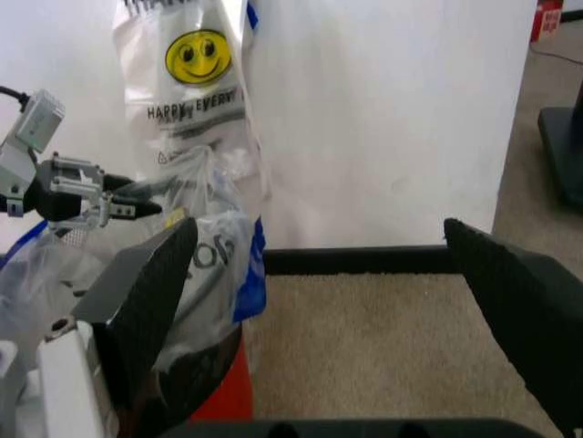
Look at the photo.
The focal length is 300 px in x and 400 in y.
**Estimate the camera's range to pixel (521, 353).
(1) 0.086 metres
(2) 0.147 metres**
1

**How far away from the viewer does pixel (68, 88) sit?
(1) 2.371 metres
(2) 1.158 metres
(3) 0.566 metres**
3

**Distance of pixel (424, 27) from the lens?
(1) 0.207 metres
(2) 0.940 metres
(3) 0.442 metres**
3

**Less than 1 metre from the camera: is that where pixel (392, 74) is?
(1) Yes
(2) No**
1

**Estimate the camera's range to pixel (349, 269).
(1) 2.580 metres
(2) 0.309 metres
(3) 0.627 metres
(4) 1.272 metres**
3

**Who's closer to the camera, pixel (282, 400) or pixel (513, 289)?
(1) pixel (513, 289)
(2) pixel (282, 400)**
1

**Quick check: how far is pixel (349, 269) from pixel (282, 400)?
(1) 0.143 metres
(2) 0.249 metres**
2

